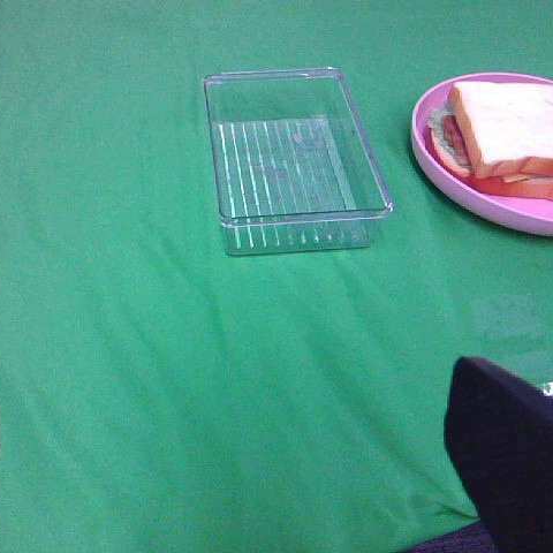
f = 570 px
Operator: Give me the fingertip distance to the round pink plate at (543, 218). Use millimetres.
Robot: 421 millimeters
